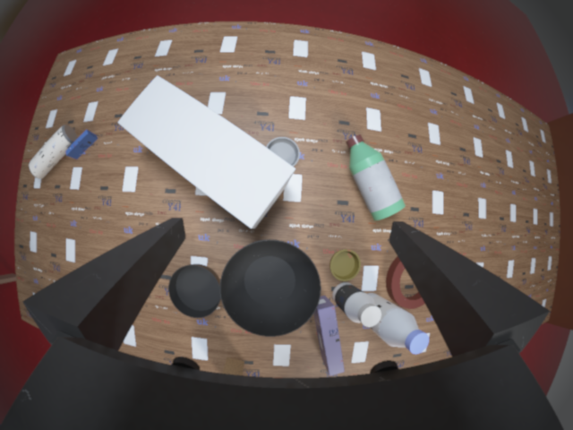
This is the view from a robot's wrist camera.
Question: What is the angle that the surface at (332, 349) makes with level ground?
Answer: 0 deg

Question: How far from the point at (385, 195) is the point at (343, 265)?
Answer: 0.138 metres

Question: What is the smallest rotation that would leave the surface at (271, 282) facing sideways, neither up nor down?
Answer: 90 deg

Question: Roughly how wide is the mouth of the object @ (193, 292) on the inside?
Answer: 0.088 metres

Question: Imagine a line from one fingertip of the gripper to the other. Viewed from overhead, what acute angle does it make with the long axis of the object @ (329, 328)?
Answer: 78 deg

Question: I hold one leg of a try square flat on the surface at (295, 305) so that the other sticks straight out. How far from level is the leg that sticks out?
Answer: 40 deg

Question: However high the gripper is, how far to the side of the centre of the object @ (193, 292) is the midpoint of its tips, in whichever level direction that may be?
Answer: 0.164 metres

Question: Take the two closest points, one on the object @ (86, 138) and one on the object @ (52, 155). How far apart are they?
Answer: 0.011 metres

